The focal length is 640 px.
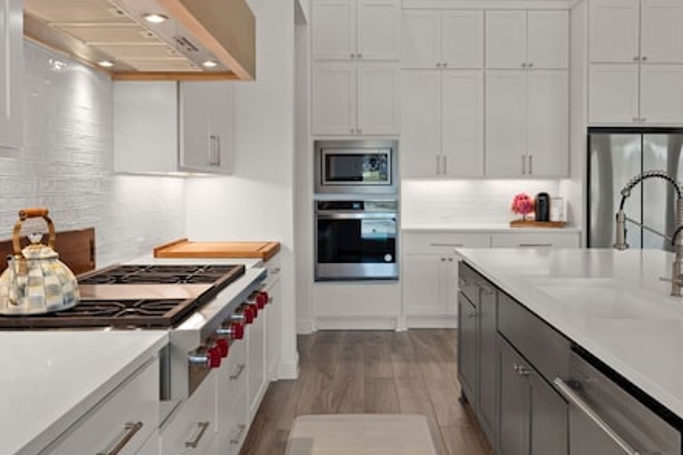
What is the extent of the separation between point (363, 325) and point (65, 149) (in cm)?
346

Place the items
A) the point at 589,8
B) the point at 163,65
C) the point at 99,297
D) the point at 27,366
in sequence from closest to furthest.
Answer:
the point at 27,366
the point at 99,297
the point at 163,65
the point at 589,8

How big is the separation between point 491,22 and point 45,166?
4249mm

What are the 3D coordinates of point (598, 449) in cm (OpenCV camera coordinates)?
(62, 54, 157)

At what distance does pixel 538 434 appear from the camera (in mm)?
2121

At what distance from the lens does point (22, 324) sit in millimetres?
1782

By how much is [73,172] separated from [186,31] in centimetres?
94

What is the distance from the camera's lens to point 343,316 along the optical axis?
5503 mm

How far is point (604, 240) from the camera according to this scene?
17.2 feet

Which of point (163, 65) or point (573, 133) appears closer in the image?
point (163, 65)

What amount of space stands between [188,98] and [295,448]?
5.71 ft

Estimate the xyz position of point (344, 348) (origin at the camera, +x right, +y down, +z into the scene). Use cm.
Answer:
(3, 92, 495)

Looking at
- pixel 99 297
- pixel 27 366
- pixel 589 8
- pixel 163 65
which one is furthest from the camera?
pixel 589 8

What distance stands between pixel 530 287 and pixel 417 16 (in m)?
3.80

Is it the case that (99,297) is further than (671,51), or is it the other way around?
(671,51)

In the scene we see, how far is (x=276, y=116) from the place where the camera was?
405 cm

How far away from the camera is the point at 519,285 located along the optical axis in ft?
7.88

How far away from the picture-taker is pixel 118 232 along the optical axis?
3.07 meters

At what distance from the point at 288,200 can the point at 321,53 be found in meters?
1.90

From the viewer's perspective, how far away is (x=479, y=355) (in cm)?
310

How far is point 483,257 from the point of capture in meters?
3.27

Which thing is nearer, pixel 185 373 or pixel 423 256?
pixel 185 373

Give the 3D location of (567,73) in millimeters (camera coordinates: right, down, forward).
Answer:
(1995, -1359, 5541)
